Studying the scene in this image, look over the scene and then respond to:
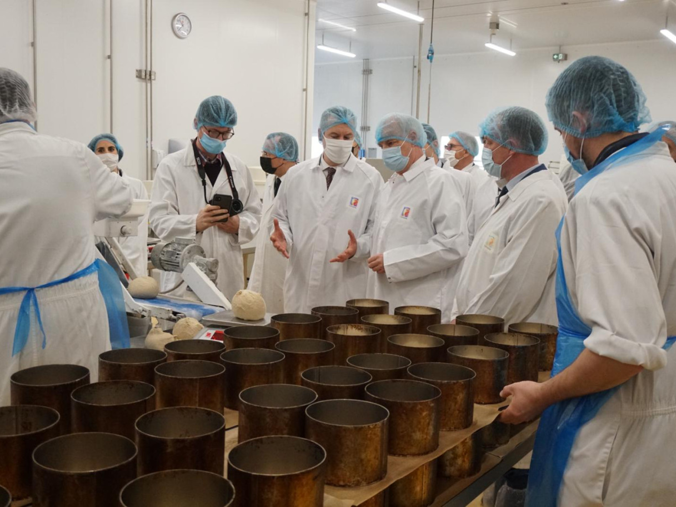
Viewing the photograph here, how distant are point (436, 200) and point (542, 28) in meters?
6.57

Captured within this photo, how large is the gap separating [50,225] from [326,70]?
10032 mm

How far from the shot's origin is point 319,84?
11.3 m

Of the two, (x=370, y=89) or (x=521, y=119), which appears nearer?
(x=521, y=119)

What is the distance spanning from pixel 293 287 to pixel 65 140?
152 centimetres

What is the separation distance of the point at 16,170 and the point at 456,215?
163 centimetres

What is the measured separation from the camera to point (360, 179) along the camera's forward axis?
3.02m

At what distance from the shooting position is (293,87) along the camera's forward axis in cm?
611

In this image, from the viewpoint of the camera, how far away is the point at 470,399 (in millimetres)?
1151

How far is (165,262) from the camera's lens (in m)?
2.37

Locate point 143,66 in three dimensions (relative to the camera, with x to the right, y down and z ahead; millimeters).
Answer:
(-1477, -1423, 4758)

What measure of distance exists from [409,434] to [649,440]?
53cm

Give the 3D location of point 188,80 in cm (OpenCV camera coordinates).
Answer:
(-123, -142, 513)

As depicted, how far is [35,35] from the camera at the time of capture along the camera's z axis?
4035 millimetres

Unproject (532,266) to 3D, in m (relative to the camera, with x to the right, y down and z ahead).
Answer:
(0.59, 0.04, 1.86)

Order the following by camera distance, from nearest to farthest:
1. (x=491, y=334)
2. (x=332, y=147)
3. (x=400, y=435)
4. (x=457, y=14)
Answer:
(x=400, y=435), (x=491, y=334), (x=332, y=147), (x=457, y=14)

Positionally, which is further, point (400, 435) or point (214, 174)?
point (214, 174)

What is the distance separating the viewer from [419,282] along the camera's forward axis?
8.70 ft

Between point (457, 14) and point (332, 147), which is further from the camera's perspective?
point (457, 14)

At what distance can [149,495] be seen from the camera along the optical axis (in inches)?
29.7

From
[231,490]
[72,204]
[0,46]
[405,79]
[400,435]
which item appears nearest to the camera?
[231,490]

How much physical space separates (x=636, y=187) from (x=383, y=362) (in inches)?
23.1

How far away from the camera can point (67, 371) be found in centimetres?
112
